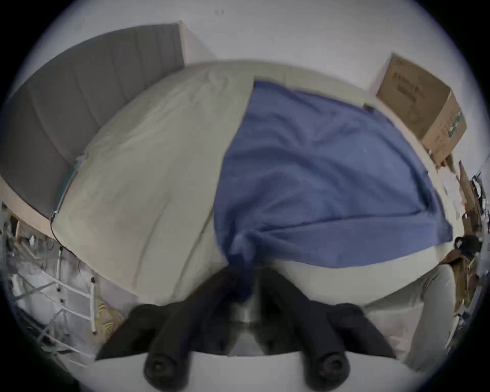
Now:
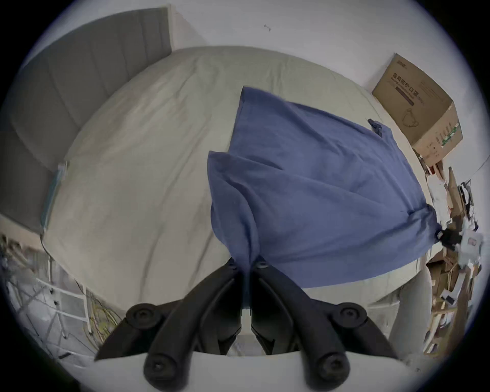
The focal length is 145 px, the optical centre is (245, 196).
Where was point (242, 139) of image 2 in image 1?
[251, 129]
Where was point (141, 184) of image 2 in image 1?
[156, 166]
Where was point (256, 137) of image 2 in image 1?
[264, 127]
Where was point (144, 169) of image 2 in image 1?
[160, 154]
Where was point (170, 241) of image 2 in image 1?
[178, 214]
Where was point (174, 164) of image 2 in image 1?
[188, 149]
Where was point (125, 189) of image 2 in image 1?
[139, 171]
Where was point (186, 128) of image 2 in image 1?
[200, 122]
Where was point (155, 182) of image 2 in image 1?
[169, 164]
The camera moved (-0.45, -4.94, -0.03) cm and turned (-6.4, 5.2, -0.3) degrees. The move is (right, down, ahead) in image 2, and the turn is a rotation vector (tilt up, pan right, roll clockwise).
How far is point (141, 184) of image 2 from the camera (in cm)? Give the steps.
Same point in image 1: (156, 166)
Lens distortion: too large to triangulate
Depth by eye ≈ 16.9 cm
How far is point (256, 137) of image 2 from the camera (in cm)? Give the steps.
Same point in image 1: (264, 127)
Lens distortion: too large to triangulate
Depth by eye ≈ 22.0 cm
